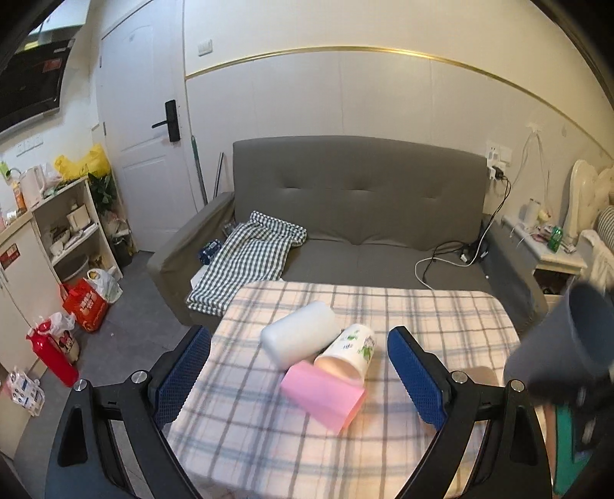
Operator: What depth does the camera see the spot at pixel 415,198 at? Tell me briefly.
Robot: 871 millimetres or so.
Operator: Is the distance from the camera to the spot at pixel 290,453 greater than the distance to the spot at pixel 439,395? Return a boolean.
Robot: True
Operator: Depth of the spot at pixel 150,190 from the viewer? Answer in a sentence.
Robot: That's 1345 millimetres.
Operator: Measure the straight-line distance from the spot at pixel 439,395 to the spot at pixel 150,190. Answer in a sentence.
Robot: I get 1757 millimetres.
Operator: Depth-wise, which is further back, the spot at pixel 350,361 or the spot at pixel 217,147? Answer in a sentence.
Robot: The spot at pixel 217,147 sits farther back.
